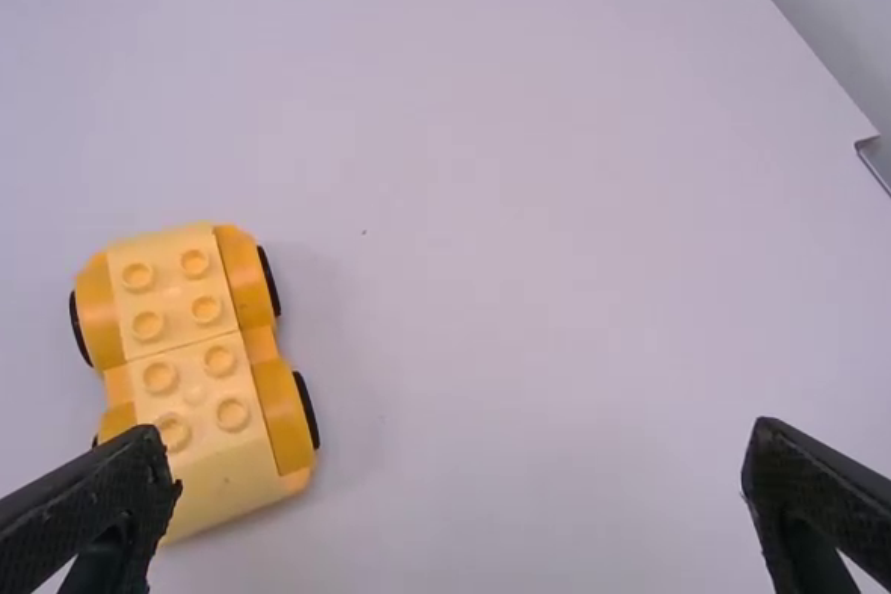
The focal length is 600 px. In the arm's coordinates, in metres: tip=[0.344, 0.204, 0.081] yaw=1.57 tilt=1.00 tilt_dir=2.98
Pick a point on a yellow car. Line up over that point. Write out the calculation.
Yellow car: pixel (174, 310)
Where the gripper would land: (372, 522)
Error right in the picture ≈ -0.066 m
Error up in the picture ≈ 0.053 m
Picture right, in the arm's axes = (cos(yaw), sin(yaw)) = (cos(1.57), sin(1.57)) = (0.001, 1.000)
Picture up, in the arm's axes = (-sin(yaw), cos(yaw)) = (-1.000, 0.001)
Move = error right * picture right + error up * picture up = -0.066 * (0.001, 1.000) + 0.053 * (-1.000, 0.001) = (-0.053, -0.066) m
Target = tip + move = (0.344, 0.204) + (-0.053, -0.066) = (0.291, 0.138) m
Distance to move = sqrt((-0.053)^2 + (-0.066)^2) = 0.085 m
Lined up before the move (within 0.02 m)? 0.085 >= 0.02, so no
